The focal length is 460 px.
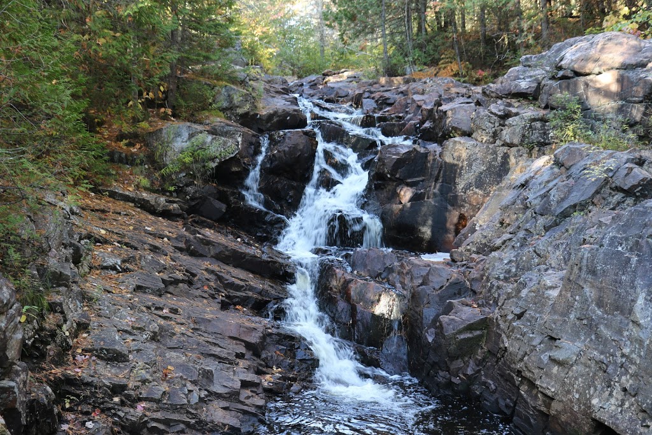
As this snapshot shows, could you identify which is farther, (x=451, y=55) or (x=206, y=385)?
(x=451, y=55)

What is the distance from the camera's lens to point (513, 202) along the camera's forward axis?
9906mm

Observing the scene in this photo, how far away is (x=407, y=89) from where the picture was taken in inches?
762

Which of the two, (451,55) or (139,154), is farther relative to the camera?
(451,55)

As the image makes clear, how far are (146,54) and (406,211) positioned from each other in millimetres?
7965

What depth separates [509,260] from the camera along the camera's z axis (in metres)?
8.41

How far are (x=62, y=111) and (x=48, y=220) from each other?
174 centimetres

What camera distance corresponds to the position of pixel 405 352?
912 cm

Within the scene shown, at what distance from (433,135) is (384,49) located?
10.3m

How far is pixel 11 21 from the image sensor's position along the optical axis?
18.6 feet

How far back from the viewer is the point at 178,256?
9492mm

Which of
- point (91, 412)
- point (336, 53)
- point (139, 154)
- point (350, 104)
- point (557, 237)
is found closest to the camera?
point (91, 412)

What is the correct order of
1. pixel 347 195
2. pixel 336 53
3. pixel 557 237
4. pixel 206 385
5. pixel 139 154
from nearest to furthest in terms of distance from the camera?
1. pixel 206 385
2. pixel 557 237
3. pixel 139 154
4. pixel 347 195
5. pixel 336 53

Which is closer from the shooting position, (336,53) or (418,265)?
(418,265)

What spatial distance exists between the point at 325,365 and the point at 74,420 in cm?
467

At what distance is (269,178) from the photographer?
13664 mm

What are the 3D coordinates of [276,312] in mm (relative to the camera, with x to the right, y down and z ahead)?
(-1055, 2029, 9836)

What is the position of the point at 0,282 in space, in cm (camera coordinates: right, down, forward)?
(-340, 68, 482)

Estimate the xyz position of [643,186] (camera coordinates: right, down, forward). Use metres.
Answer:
(4.97, -0.48, 7.20)

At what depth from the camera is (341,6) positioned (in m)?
24.0

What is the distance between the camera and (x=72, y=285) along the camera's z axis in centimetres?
656

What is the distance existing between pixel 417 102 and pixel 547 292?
11.1 meters

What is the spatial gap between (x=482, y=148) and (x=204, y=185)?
780 centimetres
